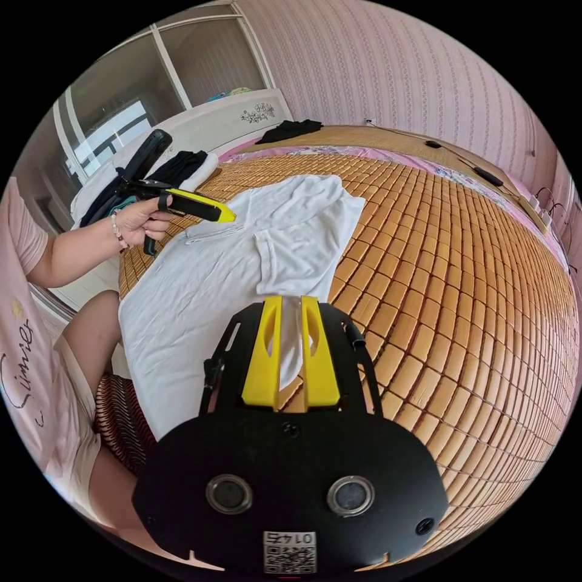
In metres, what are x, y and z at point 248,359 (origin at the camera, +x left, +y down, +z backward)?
(0.020, 0.028, -0.073)

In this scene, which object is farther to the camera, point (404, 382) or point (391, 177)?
point (391, 177)

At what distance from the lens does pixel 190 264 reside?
0.316m

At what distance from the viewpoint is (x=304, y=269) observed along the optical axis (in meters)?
0.234

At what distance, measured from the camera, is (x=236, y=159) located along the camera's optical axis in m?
0.854

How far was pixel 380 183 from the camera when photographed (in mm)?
323

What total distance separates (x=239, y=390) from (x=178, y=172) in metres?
0.854

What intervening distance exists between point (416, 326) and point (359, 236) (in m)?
0.160

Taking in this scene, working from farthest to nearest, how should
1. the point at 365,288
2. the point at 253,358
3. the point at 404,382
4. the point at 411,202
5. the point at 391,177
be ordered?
the point at 391,177 > the point at 411,202 > the point at 365,288 > the point at 404,382 > the point at 253,358

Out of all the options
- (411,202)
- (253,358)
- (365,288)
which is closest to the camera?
(253,358)

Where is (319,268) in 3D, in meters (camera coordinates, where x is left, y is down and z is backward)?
(-0.037, -0.042, -0.229)

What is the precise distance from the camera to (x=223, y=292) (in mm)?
251

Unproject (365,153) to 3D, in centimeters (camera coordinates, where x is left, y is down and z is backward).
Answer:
(-27.6, -55.3, -47.2)

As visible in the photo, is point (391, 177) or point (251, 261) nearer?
point (251, 261)

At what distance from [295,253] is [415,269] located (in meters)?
0.178

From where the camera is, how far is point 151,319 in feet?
0.869

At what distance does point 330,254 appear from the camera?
9.36 inches

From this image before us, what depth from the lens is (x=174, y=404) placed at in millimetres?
173

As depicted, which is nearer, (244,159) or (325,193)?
(325,193)

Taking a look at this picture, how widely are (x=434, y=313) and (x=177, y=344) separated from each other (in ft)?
1.163

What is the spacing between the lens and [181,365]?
0.659ft

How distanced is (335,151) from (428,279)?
0.668 meters

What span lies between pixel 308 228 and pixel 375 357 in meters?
0.230
